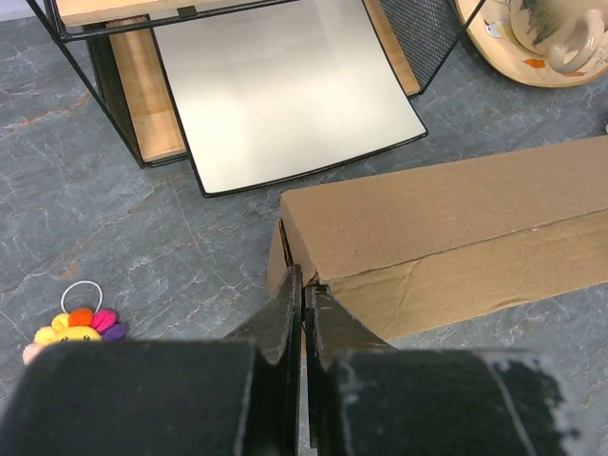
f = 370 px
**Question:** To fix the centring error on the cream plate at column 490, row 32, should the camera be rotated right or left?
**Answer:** Right

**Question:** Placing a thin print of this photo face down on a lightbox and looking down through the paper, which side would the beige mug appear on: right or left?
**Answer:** Left

